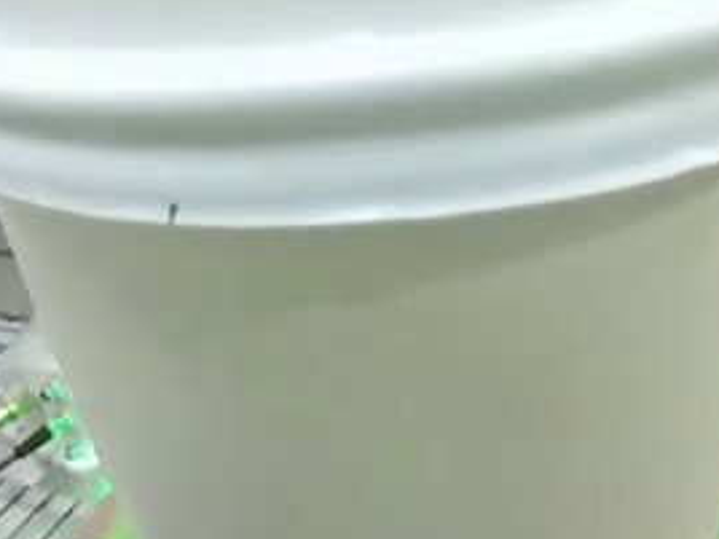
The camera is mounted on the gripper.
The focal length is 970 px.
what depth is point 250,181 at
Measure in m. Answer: ~0.058 meters
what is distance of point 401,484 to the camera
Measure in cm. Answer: ~7.2 centimeters
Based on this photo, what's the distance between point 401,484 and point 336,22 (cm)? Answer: ~3.4 centimeters
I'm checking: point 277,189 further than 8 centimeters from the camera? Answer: no
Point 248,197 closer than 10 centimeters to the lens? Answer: yes
